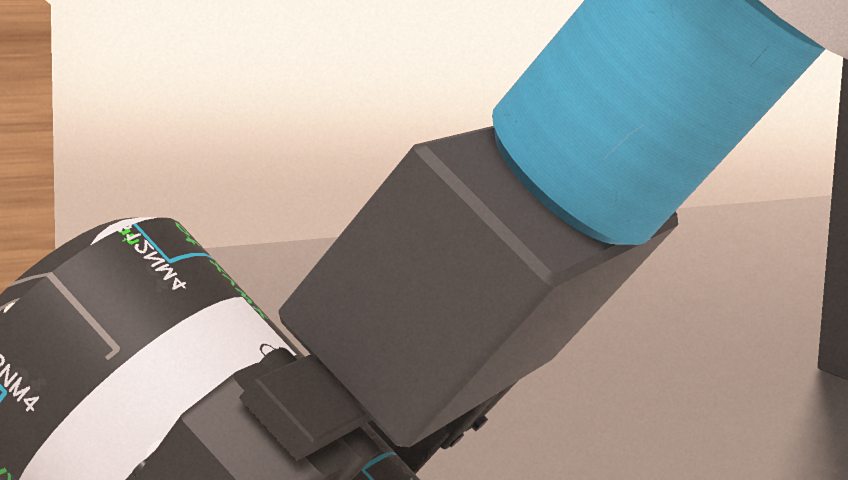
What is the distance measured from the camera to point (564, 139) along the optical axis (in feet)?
1.02

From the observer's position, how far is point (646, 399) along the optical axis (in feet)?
11.05

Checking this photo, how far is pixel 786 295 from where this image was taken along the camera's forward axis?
14.012 feet

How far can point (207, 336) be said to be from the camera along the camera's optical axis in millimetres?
363

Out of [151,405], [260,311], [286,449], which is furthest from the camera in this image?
[260,311]

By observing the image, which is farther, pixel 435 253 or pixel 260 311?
pixel 260 311

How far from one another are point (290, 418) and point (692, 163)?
3.51 inches

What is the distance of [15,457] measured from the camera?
36.0cm

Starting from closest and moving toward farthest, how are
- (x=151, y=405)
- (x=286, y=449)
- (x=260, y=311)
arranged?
(x=286, y=449), (x=151, y=405), (x=260, y=311)

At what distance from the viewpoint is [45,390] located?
35.5 centimetres

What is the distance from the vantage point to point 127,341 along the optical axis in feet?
1.17

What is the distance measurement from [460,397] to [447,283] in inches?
0.97

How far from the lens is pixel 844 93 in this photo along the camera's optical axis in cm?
347.7

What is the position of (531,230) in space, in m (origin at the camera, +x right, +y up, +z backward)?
(0.020, 0.002, -0.305)

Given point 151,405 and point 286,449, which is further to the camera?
point 151,405

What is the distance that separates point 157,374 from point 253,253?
4230mm

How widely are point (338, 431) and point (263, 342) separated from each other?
66 mm

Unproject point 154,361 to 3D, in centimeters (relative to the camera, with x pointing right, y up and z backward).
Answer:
(-5.8, -2.6, -35.5)

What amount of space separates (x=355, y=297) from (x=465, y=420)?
91 millimetres

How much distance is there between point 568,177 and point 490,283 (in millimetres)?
28

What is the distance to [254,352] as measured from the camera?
0.37 m

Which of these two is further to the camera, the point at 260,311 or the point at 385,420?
the point at 260,311

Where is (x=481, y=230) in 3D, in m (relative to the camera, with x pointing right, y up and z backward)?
(0.010, 0.002, -0.299)
